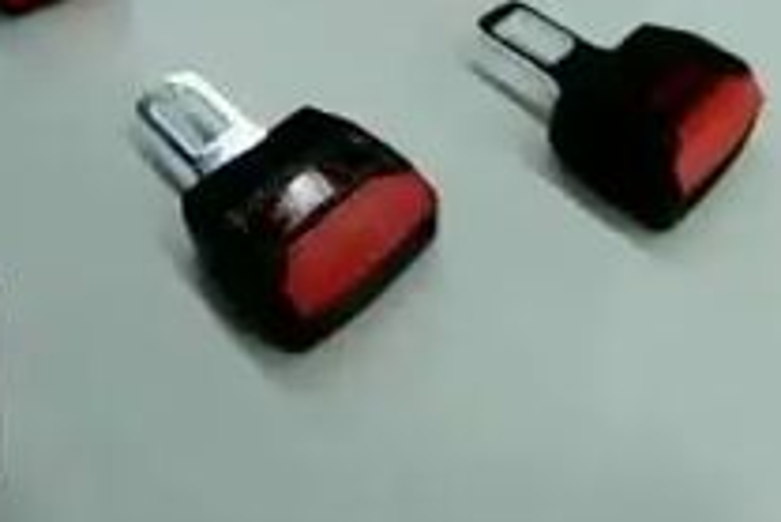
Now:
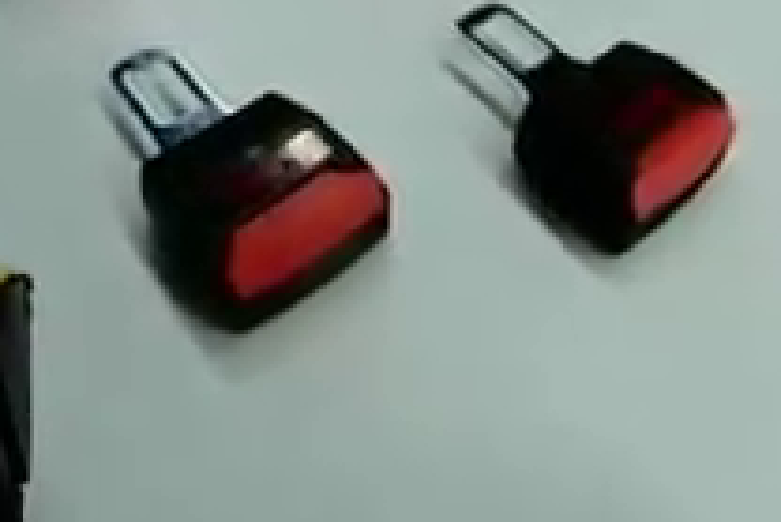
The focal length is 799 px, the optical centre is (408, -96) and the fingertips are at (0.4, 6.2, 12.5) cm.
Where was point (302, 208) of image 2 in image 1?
[352, 218]
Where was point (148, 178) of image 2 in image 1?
[189, 206]
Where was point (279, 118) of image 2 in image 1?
[318, 131]
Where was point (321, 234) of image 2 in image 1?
[374, 242]
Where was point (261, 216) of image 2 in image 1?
[313, 231]
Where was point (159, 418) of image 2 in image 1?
[223, 440]
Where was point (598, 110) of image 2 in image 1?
[630, 94]
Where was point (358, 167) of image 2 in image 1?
[403, 171]
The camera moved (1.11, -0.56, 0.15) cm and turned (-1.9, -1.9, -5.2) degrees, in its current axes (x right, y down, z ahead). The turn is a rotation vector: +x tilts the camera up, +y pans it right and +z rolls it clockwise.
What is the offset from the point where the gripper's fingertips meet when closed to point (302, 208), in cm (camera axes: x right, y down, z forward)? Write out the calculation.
Same point in image 1: (352, 218)
Lens distortion: significant, but it mostly cancels in the depth
With the camera's turn undone = (352, 218) rotated by (1.9, 1.9, 5.2) degrees = (352, 182)
Parallax in x = 352 − 302 = 50 px
Pixels from centre = 352 − 408 = -56 px
Depth = (focal length × move right − pixels from centre × move ahead) ÷ parallax = (799 × 1.11 − (-56) × 0.15) ÷ 50 = (886.89 − (-8.4)) ÷ 50 = 895.29 ÷ 50 = 17.9 cm
Right of the camera ≈ -2.5 cm
Down from the camera ≈ 7.2 cm
From the fingertips = (right, down, depth) − fingertips = (-2.5, 7.2, 17.9) − (0.4, 6.2, 12.5) = (-2.9, 1.0, 5.4) cm
Between the fingers? no
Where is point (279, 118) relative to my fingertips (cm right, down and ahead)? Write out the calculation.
Same point in image 1: (318, 131)
Lens distortion: small
With the camera's turn undone = (318, 131) rotated by (1.9, 1.9, 5.2) degrees = (327, 94)
Parallax in x = 327 − 279 = 48 px
Pixels from centre = 327 − 408 = -81 px
Depth = (focal length × move right − pixels from centre × move ahead) ÷ parallax = (799 × 1.11 − (-81) × 0.15) ÷ 48 = (886.89 − (-12.15)) ÷ 48 = 899.04 ÷ 48 = 18.7 cm
Right of the camera ≈ -3.1 cm
Down from the camera ≈ 5.2 cm
From the fingertips = (right, down, depth) − fingertips = (-3.1, 5.2, 18.7) − (0.4, 6.2, 12.5) = (-3.5, -1.0, 6.2) cm
Between the fingers? no
